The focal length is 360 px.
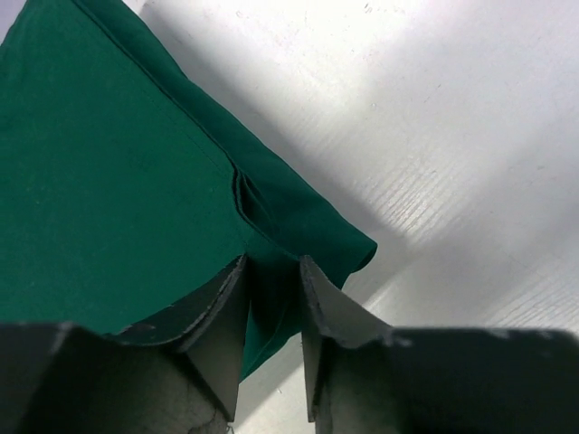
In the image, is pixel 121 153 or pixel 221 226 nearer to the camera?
pixel 221 226

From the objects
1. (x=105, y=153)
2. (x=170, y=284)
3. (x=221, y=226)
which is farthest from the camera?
(x=105, y=153)

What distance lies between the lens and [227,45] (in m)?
0.260

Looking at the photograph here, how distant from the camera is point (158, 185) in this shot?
0.671 ft

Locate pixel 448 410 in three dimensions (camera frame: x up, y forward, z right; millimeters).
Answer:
(-15, 29, 13)

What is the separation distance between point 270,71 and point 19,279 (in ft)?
0.867

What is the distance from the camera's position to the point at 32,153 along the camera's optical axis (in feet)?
0.878

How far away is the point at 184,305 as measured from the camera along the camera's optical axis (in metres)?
0.090

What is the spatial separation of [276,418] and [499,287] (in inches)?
6.71

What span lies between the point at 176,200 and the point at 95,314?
0.400ft

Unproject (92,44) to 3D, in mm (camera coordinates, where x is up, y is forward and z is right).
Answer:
(111, 221, -122)

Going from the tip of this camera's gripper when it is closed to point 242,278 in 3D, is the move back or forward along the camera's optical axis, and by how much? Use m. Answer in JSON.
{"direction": "back", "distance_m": 0.029}

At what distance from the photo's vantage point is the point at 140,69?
0.204 m

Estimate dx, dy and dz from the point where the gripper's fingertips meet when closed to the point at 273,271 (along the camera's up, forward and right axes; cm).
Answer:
(-0.3, -0.8, -0.1)

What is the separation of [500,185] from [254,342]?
14.6 centimetres

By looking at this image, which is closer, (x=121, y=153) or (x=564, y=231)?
(x=564, y=231)

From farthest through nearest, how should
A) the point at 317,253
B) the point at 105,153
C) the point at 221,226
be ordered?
the point at 105,153 → the point at 221,226 → the point at 317,253

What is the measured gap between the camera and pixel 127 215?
22.5 centimetres

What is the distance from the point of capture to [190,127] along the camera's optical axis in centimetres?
18.6

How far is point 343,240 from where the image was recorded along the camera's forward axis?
0.548ft

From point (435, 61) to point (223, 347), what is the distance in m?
0.187

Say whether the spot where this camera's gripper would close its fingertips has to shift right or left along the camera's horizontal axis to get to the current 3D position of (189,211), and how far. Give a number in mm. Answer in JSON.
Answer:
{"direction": "left", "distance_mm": 48}

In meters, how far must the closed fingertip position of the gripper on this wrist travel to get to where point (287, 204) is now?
0.034

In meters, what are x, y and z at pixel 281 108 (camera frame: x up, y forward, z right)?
(0.076, 0.240, -0.004)

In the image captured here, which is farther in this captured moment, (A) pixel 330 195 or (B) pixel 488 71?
(A) pixel 330 195

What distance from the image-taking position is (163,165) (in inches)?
7.90

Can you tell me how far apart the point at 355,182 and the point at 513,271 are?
0.318 feet
